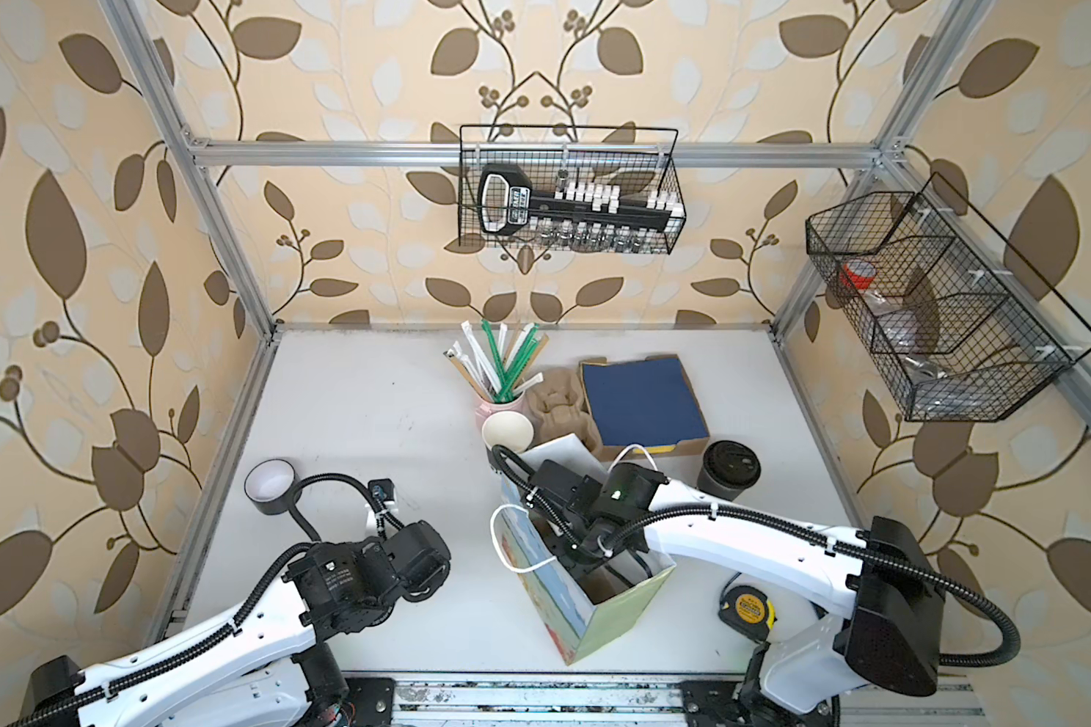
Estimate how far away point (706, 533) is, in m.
0.504
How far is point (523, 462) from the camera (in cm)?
71.8
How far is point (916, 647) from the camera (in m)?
0.417
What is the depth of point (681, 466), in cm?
101.4
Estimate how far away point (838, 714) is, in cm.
71.5
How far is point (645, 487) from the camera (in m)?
0.564
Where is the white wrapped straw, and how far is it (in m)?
(486, 365), 0.985 m
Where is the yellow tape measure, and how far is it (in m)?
(746, 608), 0.811 m
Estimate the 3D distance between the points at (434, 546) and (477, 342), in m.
0.450
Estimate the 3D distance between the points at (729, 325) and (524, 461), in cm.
77.9
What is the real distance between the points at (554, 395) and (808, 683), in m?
0.619
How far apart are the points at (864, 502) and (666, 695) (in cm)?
55.1
